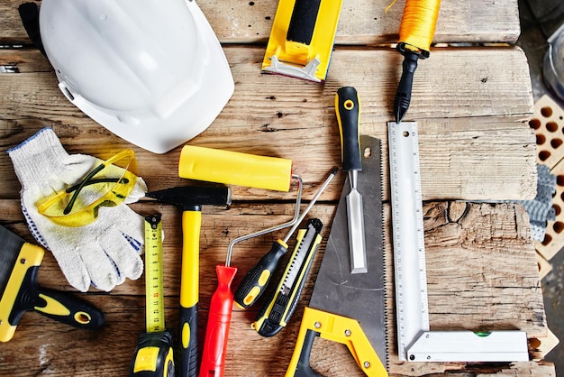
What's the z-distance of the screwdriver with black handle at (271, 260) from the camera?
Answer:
88.9 centimetres
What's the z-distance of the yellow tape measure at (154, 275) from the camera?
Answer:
91.0 centimetres
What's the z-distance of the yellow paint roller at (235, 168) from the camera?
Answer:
89.5 centimetres
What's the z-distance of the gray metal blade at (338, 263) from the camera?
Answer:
90.8 centimetres
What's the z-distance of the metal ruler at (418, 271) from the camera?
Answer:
90.9 centimetres
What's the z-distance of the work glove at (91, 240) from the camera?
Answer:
90.5 centimetres
